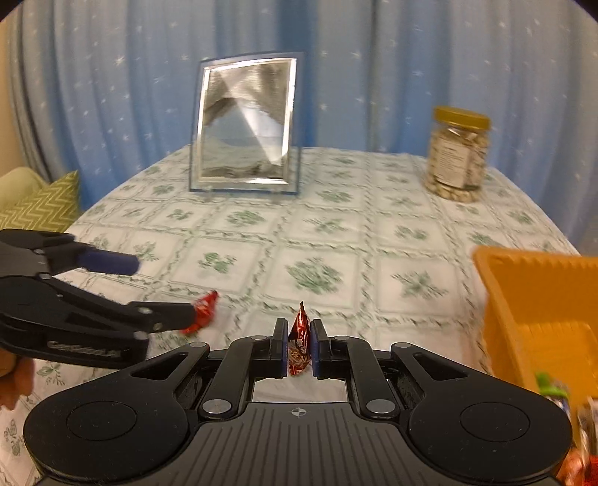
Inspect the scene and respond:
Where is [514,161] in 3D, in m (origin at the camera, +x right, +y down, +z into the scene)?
(0.601, -0.270, 0.570)

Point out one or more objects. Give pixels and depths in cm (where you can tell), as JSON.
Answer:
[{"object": "dark red candy", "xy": [299, 348], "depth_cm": 12.9}, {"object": "orange basket", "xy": [538, 299]}]

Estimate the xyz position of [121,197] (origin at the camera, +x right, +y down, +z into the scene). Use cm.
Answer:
(-32.2, -11.1, 43.3)

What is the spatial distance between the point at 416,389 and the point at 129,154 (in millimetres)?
966

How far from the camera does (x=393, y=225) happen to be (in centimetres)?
31.9

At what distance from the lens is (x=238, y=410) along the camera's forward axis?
0.06 m

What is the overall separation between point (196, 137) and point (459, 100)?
572mm

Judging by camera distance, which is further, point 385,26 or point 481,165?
point 385,26

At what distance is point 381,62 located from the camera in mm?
480

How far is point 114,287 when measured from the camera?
0.821ft

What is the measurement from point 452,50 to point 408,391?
0.70m

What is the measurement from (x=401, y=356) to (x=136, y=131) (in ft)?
3.01

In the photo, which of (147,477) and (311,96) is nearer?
(147,477)

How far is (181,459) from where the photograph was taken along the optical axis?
0.04 meters

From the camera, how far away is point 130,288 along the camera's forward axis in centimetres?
24.9

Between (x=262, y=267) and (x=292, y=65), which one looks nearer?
(x=262, y=267)

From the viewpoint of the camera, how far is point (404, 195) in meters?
0.39

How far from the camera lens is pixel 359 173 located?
0.46 metres
